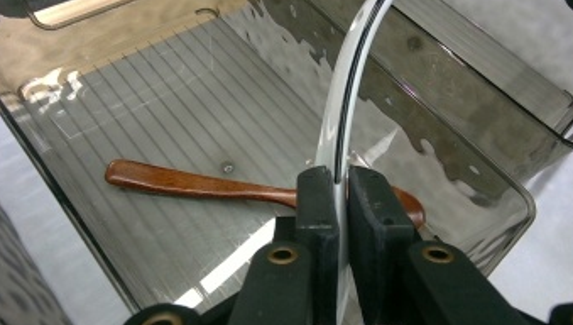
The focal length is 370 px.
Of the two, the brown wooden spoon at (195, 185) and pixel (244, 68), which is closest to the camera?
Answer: the brown wooden spoon at (195, 185)
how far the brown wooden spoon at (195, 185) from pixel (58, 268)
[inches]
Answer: around 3.2 in
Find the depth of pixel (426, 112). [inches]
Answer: around 6.9 in
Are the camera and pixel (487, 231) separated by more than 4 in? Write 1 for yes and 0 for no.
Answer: 1
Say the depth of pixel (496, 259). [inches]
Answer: around 5.7 in
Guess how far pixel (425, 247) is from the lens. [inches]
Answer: around 2.8 in
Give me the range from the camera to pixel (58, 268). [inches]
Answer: around 7.7 in
